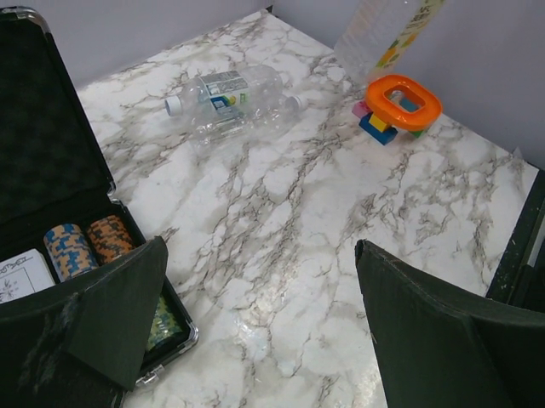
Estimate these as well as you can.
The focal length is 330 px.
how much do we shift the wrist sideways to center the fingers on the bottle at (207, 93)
left 0.098 m
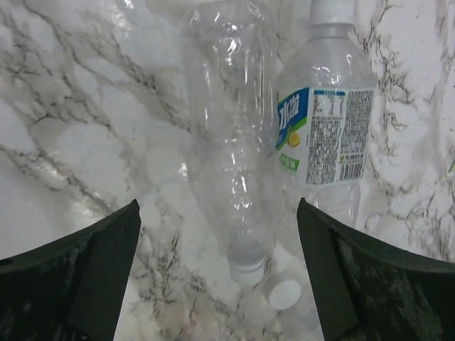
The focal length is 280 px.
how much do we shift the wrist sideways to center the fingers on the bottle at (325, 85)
right 0.071 m
